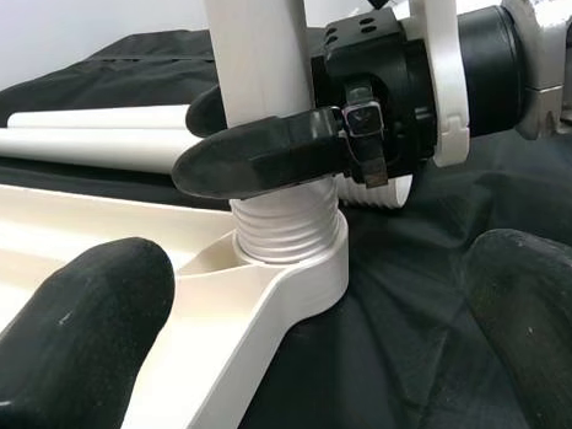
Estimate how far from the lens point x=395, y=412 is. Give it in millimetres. 178mm
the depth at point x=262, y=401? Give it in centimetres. 19.0cm
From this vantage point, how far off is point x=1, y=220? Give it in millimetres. 301mm
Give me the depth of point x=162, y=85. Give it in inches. 18.2in
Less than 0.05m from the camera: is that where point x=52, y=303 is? No
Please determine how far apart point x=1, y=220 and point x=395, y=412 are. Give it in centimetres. 25.6cm
